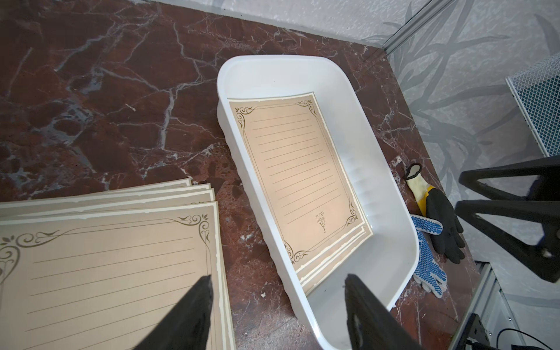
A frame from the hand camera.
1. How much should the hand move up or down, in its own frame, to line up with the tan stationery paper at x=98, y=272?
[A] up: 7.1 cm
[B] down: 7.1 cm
B
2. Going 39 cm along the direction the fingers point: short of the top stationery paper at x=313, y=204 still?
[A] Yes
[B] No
B
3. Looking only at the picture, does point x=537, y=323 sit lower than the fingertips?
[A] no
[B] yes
B
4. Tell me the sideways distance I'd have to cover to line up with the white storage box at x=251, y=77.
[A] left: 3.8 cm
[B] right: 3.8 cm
A
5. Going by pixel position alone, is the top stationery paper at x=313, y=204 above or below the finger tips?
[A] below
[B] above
B
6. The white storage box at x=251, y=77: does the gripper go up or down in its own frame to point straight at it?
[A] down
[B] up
B
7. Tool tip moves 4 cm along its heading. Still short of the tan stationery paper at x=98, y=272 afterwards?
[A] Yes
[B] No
A
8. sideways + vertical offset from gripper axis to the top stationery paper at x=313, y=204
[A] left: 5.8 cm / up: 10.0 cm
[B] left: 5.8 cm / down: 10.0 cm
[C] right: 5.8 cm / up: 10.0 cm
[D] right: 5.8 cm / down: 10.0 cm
D
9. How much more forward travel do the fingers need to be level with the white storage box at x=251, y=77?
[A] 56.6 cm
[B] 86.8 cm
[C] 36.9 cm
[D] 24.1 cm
D
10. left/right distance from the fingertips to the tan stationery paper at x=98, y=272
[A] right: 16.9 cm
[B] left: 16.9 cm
B
